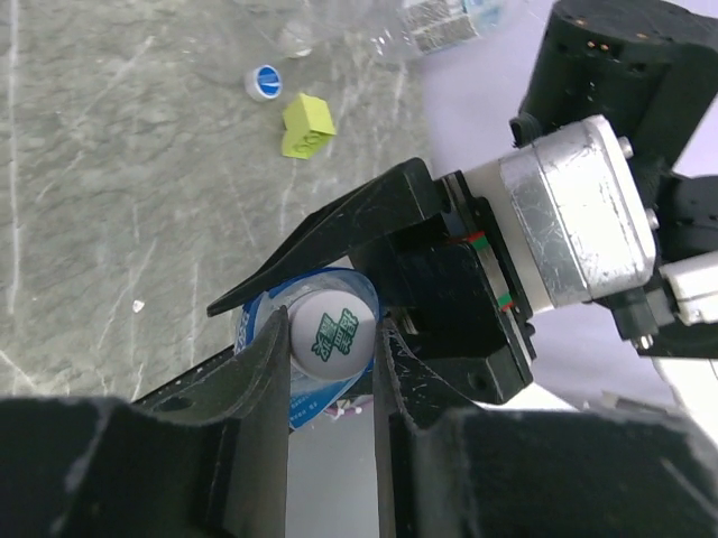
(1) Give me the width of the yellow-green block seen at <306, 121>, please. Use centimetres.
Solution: Approximately 4.8 centimetres.
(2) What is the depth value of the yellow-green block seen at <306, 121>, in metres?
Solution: The depth is 0.403 metres.
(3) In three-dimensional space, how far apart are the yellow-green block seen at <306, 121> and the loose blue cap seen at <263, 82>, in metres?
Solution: Roughly 0.051 metres in a straight line.
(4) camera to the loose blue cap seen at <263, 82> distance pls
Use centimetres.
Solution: About 39.3 centimetres from the camera.
